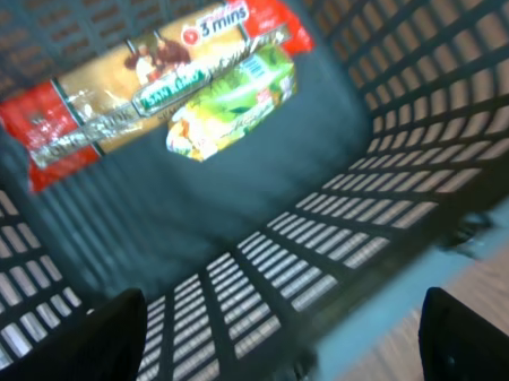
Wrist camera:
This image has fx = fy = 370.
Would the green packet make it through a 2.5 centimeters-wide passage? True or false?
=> False
